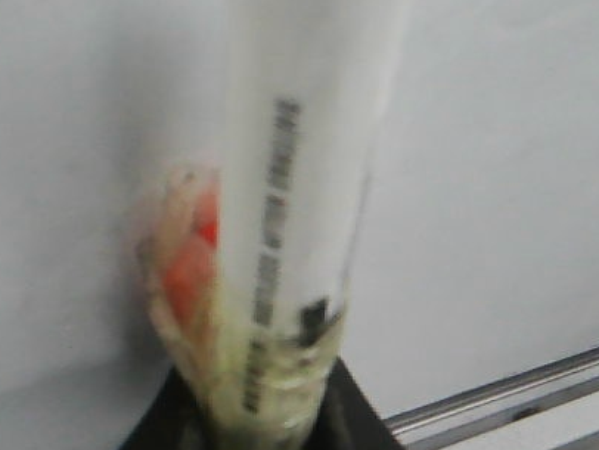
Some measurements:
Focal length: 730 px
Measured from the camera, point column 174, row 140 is 8.8 centimeters away.
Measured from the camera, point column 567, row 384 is 21.0 centimeters away.
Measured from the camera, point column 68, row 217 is 9.0 centimeters away.
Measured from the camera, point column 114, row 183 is 8.9 centimeters away.
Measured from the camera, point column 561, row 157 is 12.9 centimeters away.
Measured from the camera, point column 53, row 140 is 8.1 centimeters away.
